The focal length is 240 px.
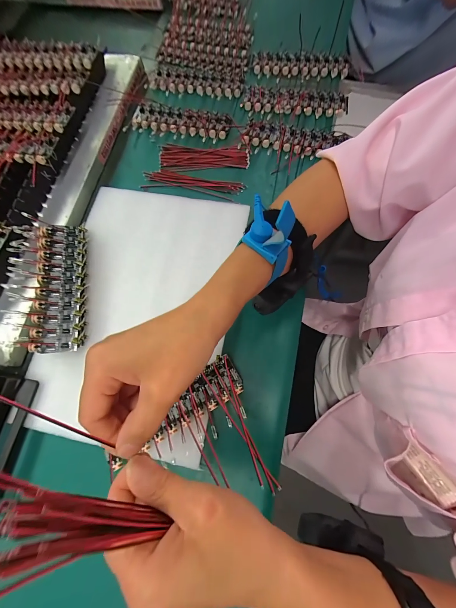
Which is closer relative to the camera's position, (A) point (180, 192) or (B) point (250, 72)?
(A) point (180, 192)

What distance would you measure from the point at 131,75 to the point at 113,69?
0.04 meters

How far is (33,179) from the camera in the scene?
31.5 cm

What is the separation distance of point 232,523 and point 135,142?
471mm

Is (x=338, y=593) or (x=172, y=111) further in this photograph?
(x=172, y=111)

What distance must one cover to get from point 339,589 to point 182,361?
15.8 centimetres

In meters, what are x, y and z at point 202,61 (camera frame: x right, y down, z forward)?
(-0.044, -0.426, 0.426)

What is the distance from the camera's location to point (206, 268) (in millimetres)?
315

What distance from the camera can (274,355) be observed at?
0.948ft

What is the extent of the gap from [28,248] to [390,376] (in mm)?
403

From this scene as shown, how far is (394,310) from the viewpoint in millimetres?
203

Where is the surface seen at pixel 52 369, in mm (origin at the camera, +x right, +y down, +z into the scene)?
(-204, 76, 287)

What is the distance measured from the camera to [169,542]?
12.2cm

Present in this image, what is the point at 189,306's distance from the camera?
0.16 metres

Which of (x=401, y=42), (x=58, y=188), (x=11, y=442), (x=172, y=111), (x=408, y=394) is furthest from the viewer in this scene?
(x=401, y=42)

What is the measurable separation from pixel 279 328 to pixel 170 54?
519 millimetres

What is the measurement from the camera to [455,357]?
157 millimetres

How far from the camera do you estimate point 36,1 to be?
522mm

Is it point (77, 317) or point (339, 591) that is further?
point (77, 317)

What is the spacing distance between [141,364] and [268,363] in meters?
0.18

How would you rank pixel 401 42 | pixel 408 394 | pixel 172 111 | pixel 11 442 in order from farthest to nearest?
pixel 401 42, pixel 172 111, pixel 11 442, pixel 408 394

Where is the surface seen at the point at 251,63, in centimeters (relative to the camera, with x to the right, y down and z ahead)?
(4.1, -41.1, 41.3)

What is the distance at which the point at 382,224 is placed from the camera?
0.770ft
